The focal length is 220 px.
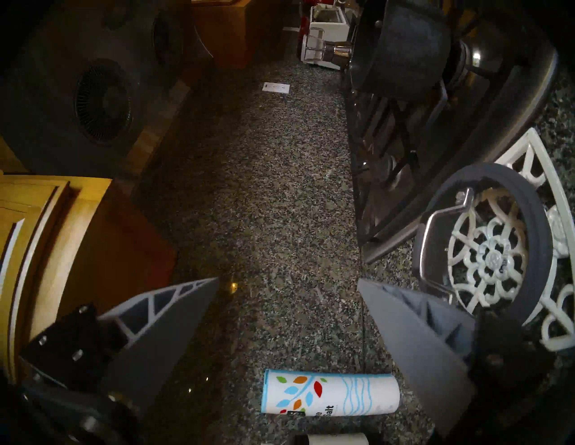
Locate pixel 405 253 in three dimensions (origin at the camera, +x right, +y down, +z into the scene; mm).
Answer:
(200, 51, 356)

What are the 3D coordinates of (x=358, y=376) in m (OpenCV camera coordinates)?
(0.114, 0.244, 0.320)

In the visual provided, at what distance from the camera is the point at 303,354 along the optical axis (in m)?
0.440

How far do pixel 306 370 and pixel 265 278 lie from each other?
0.214m

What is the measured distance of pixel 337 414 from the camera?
0.284 meters

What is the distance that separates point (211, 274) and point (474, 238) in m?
0.491

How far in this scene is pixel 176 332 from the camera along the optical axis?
7.8cm

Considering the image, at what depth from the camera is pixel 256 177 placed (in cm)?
64.9

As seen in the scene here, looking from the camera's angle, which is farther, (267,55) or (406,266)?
(267,55)

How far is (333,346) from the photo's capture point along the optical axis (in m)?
0.451

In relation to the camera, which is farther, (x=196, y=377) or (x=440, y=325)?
(x=196, y=377)

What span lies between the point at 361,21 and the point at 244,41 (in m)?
0.787

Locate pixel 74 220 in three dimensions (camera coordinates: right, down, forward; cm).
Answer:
(-28.3, -0.4, 24.4)

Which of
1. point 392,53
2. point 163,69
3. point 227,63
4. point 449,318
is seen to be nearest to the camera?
point 449,318

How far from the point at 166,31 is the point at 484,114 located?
0.906 metres

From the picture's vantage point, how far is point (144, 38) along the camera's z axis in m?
0.503

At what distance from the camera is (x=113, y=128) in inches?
18.91

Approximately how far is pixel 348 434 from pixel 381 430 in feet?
0.194

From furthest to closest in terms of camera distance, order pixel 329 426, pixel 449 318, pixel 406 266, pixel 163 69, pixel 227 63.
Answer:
pixel 227 63 → pixel 163 69 → pixel 329 426 → pixel 406 266 → pixel 449 318

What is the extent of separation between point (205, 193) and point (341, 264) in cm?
41.9

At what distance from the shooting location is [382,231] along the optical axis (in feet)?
1.284

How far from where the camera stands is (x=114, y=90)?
457mm

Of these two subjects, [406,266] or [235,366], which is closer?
[406,266]
